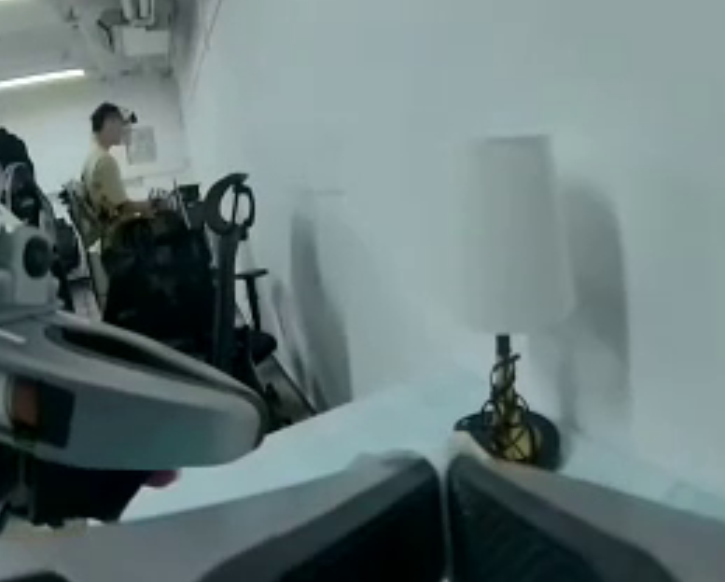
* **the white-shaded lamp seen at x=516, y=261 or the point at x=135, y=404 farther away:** The white-shaded lamp seen at x=516, y=261.
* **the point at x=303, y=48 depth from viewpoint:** 1050 mm.
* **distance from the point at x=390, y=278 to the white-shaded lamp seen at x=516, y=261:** 546 mm.
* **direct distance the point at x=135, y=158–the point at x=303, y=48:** 4780 mm.
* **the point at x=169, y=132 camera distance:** 4997 mm.
